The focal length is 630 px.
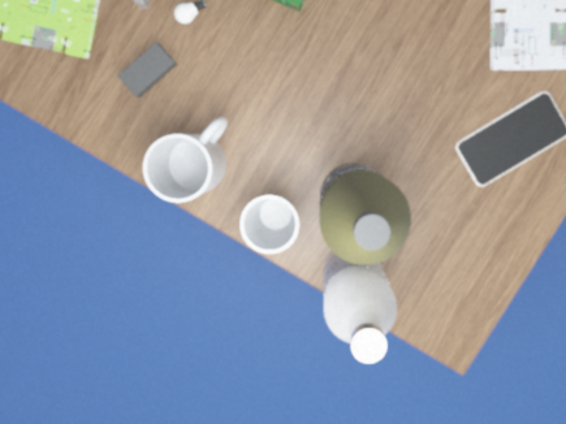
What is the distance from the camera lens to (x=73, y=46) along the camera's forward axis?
0.816 meters

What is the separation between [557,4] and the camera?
76.8 cm

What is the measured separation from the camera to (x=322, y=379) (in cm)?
153.1

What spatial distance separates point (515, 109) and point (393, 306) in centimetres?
33.3

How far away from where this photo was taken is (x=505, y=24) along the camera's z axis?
77.6 centimetres

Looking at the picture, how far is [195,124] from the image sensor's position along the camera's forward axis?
0.828 m

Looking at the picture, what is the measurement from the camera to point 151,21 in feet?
2.675

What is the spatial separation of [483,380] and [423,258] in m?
0.816

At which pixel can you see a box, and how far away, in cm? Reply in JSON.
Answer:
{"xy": [147, 69], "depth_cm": 80.2}

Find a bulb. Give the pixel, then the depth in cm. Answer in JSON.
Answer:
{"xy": [189, 11], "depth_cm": 78.9}

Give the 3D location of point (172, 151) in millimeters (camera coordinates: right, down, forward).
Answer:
(-143, -79, 831)

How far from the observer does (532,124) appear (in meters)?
0.793

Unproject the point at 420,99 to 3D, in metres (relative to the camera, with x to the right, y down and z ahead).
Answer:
(0.181, -0.147, 0.806)

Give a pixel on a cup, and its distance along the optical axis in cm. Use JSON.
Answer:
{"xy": [269, 224], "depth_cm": 83.5}

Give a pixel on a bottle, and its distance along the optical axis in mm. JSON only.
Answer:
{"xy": [358, 306], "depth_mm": 606}

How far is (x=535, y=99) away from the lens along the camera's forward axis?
0.789 meters
